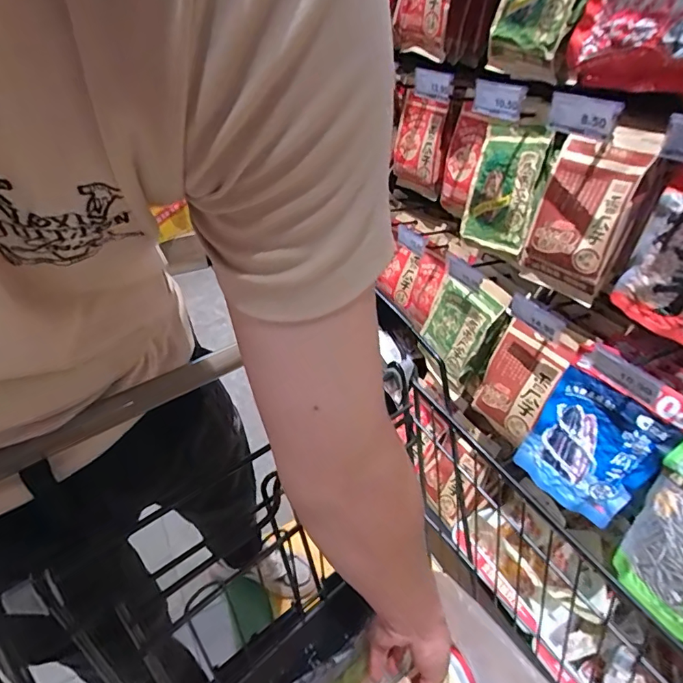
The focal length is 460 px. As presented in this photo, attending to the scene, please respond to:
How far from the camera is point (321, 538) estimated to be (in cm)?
31.6

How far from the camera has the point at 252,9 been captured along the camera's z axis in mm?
128

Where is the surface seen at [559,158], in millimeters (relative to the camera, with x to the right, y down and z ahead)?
(328, -276, 690)

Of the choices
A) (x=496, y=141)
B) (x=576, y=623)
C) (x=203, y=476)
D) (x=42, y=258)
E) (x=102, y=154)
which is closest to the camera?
(x=102, y=154)

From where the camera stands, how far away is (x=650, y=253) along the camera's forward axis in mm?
624

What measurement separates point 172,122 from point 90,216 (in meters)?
0.068

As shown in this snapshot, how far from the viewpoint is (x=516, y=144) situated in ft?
2.557

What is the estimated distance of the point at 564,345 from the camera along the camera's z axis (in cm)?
76.7

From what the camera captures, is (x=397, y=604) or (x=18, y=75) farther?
(x=397, y=604)

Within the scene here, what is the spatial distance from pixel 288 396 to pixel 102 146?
0.428 feet

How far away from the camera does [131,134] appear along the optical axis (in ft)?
0.490

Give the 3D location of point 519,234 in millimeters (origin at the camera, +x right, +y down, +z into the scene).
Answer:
(302, -182, 779)

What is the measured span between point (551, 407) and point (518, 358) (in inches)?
4.34

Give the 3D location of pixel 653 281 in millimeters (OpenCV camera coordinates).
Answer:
(429, -82, 632)

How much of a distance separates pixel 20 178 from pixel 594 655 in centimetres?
110.6

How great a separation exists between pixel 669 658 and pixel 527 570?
10.00 inches

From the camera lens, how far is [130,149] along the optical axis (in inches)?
6.11

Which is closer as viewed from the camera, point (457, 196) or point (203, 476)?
point (203, 476)

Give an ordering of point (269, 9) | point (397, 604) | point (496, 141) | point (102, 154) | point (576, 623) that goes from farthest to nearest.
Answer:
point (576, 623) > point (496, 141) > point (397, 604) > point (102, 154) > point (269, 9)

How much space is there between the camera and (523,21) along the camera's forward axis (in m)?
0.678

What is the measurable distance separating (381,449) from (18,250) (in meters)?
0.207

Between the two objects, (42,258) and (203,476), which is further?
(203,476)

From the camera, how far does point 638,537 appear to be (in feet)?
2.171
